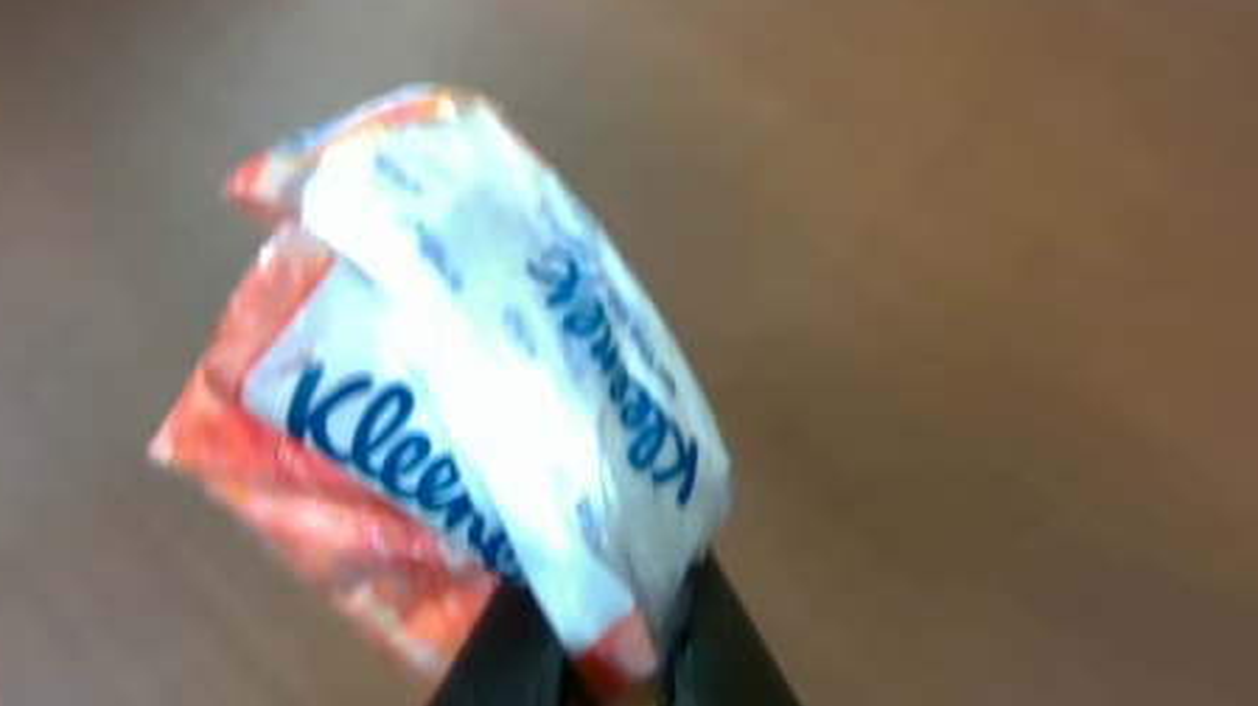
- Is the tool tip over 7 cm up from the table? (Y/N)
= Y
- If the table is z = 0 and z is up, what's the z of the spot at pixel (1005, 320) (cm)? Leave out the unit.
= 0
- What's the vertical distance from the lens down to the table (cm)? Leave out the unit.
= 23
